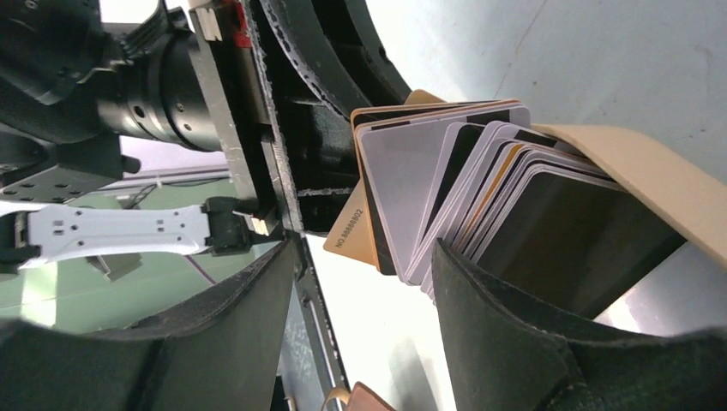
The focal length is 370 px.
### At what distance from the camera does the spot at column 698, row 74 appear?
Looking through the camera, the spot at column 698, row 74 is about 11.1 centimeters away.

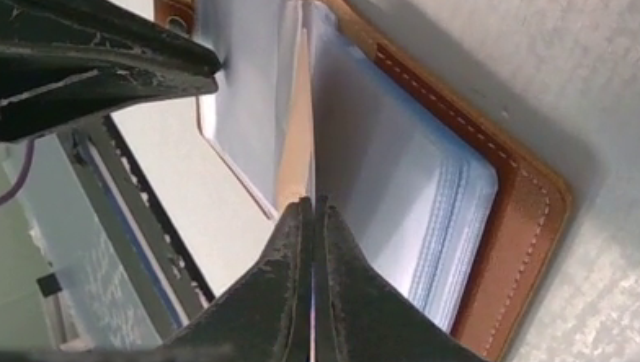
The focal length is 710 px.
### At what distance from the camera does the spot at column 88, row 111 appear?
Looking through the camera, the spot at column 88, row 111 is about 23.8 centimeters away.

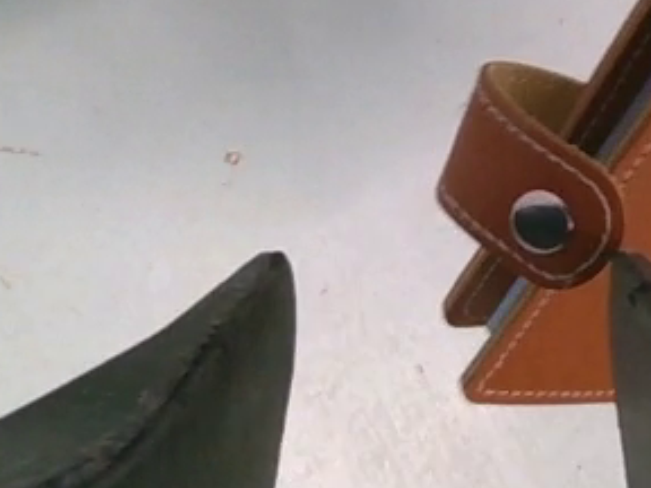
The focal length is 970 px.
### At what distance from the camera does the spot at column 179, row 184 appear?
Looking through the camera, the spot at column 179, row 184 is about 26.9 centimeters away.

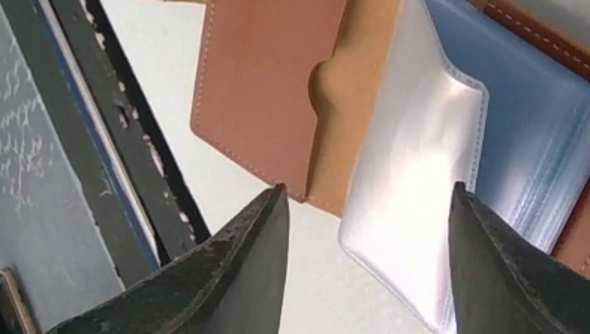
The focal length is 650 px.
### At what distance from the camera does the spot at column 478, row 288 appear?
Looking through the camera, the spot at column 478, row 288 is about 10.5 centimeters away.

